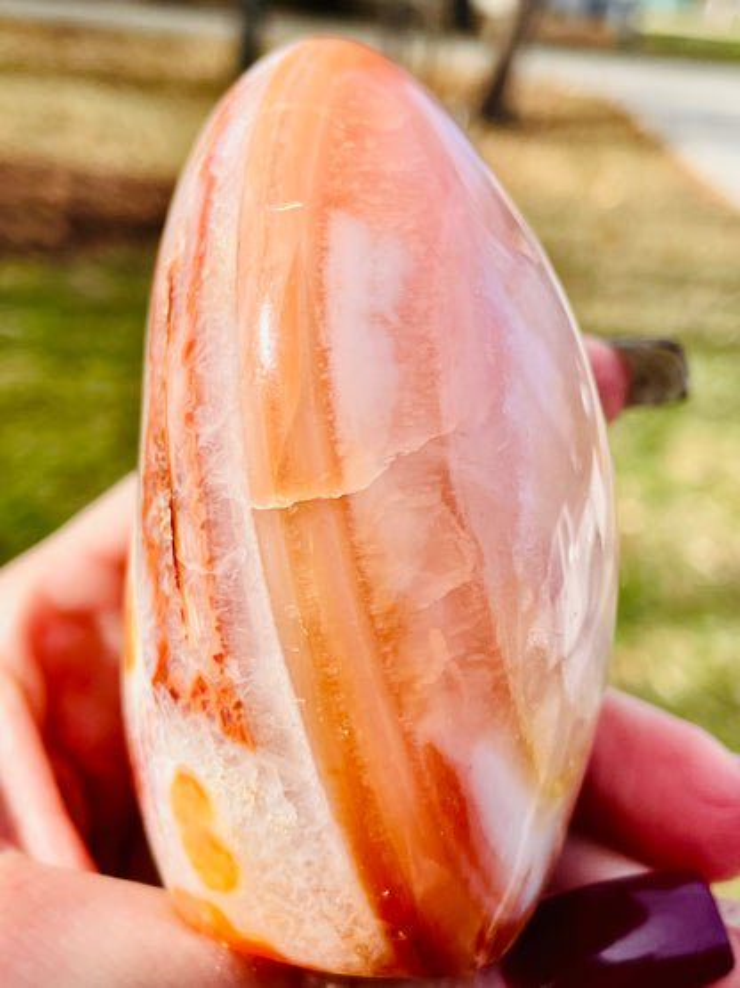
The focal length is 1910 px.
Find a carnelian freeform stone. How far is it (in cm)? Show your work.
Location: (360, 538)
Opposite edges: (345, 47), (374, 972)
Size in the image = √((374 − 345)² + (972 − 47)²) = 925 px
True size ≈ 9.3 cm
Distance = focal length × true size ÷ size in the image = 1910 × 9.3 ÷ 925 = 19.2 cm
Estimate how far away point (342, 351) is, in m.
0.187
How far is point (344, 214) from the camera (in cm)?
19.3
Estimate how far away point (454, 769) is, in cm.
19.0
